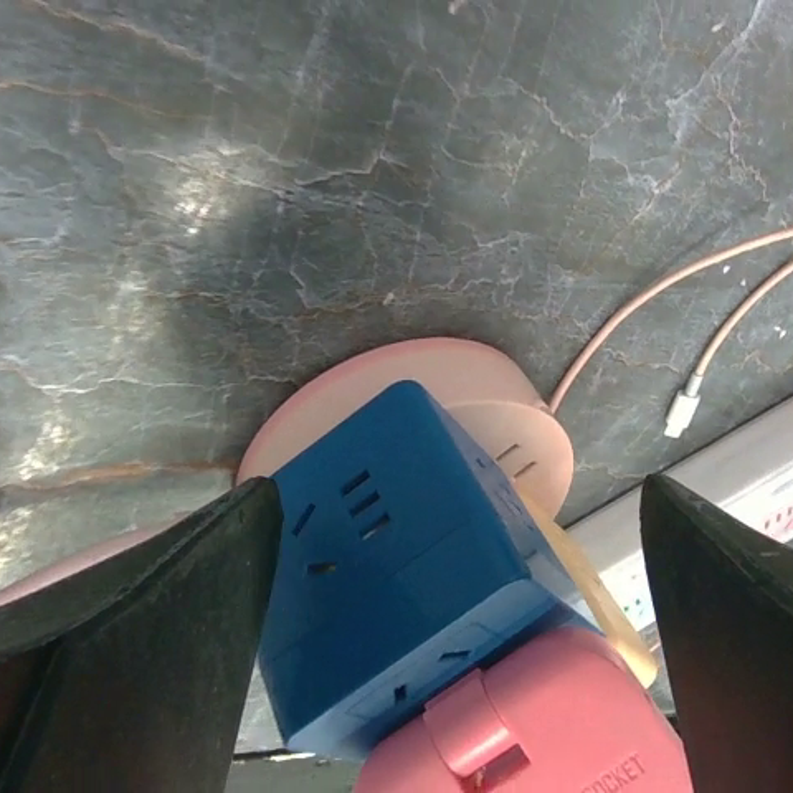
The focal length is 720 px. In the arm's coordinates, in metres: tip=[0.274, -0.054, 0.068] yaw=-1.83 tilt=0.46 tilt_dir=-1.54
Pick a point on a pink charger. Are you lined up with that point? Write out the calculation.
Pink charger: pixel (549, 726)
Spot straight below the gripper: (456, 488)
Gap right in the image ≈ -0.001 m
Gap up in the image ≈ -0.025 m
Image right, in the arm's axes = (cos(yaw), sin(yaw)) = (cos(-1.83), sin(-1.83)) = (-0.256, -0.967)
Image up, in the arm's axes = (-sin(yaw), cos(yaw)) = (0.967, -0.256)
Move = gap right × image right + gap up × image up = -0.001 × (-0.256, -0.967) + (-0.025) × (0.967, -0.256) = (-0.024, 0.007) m
Target = tip + move = (0.274, -0.054) + (-0.024, 0.007) = (0.250, -0.047) m
Length of the move = √((-0.024)² + 0.007²) = 0.025 m
Lined up (within 0.02 m)? 0.025 ≥ 0.02, so no
